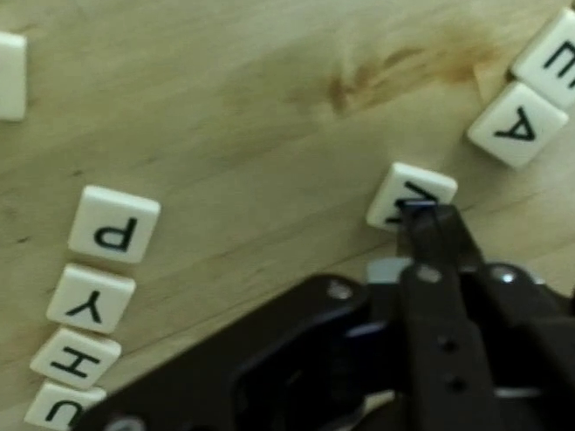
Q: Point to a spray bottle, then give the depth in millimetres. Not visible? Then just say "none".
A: none
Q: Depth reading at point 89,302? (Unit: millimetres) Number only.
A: 174
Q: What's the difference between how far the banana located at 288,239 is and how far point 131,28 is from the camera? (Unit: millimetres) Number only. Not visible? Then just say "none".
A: none
